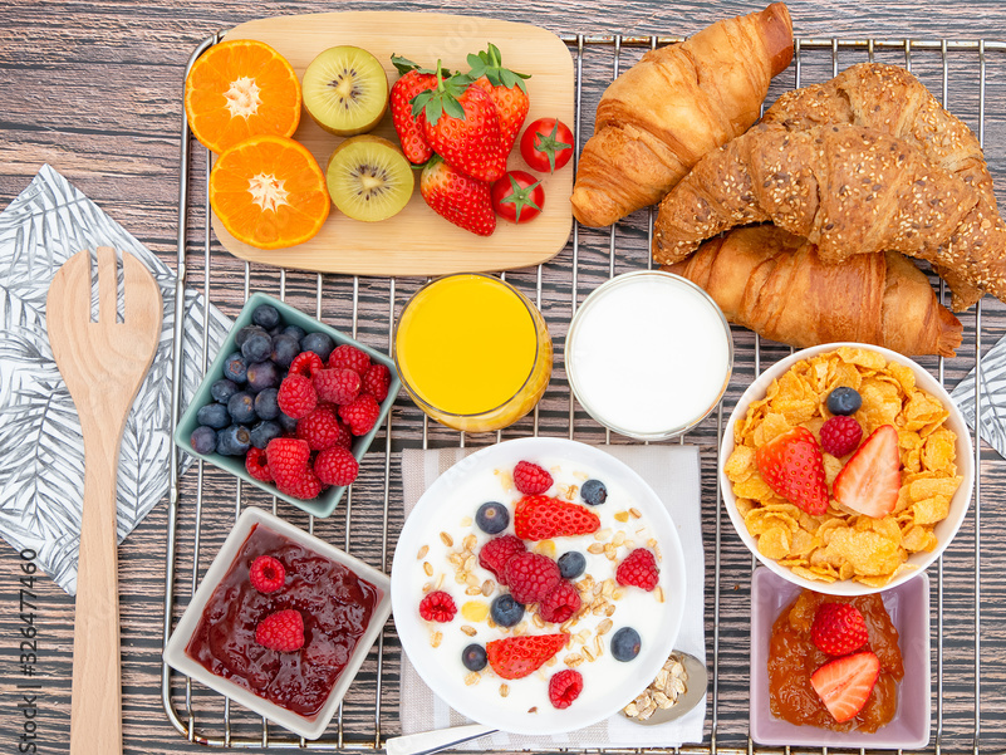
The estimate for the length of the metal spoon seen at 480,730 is 16.8 centimetres.
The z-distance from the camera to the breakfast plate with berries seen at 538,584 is 45.6 centimetres.
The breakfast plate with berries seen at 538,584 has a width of 14.6 centimetres.
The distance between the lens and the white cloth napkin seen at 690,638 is 51.9 centimetres.
